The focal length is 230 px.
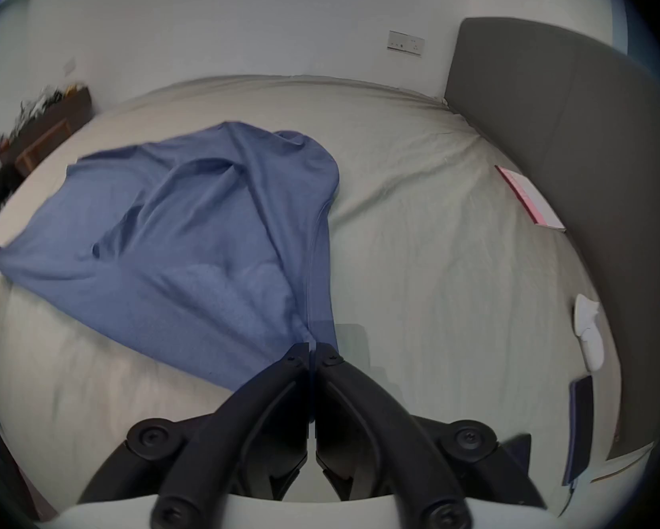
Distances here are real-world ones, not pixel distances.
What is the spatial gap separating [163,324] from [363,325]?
0.581 feet

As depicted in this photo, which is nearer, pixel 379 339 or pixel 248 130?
pixel 379 339

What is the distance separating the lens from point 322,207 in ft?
0.85

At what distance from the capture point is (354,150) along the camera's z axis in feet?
1.23

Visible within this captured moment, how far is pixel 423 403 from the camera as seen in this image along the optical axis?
15.8cm

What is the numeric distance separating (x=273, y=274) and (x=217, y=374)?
98mm

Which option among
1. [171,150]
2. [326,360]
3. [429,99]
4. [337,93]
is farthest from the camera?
[429,99]

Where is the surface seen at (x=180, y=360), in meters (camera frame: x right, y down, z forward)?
(-0.118, 0.080, 0.145)

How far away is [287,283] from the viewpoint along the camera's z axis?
7.64 inches

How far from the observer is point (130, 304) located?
158 mm

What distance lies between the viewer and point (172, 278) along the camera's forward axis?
0.18 m

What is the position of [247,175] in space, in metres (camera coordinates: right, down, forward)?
(-0.114, -0.123, 0.283)

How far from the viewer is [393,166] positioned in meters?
0.36

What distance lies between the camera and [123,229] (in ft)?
0.67

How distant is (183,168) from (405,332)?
0.36 m

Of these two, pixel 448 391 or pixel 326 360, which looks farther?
pixel 448 391

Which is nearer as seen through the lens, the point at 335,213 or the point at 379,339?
the point at 379,339

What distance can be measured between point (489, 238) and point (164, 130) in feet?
2.41

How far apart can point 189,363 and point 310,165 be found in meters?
0.29

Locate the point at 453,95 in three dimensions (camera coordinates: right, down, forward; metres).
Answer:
(0.601, -0.777, 0.762)

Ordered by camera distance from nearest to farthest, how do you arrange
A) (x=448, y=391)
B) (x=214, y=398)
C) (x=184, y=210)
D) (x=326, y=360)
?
(x=326, y=360), (x=214, y=398), (x=448, y=391), (x=184, y=210)

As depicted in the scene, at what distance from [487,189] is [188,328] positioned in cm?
52.0

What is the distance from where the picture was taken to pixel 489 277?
9.46 inches
